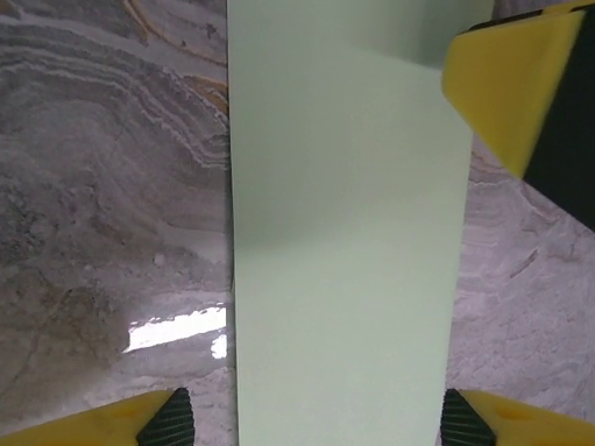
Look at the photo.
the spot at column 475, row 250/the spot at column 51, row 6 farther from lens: The spot at column 475, row 250
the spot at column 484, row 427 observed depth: 6.9 cm
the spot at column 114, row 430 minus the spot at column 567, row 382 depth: -22.8 cm
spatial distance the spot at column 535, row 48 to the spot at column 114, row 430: 10.7 cm
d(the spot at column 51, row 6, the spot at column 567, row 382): 34.6 cm
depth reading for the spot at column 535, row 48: 9.5 cm
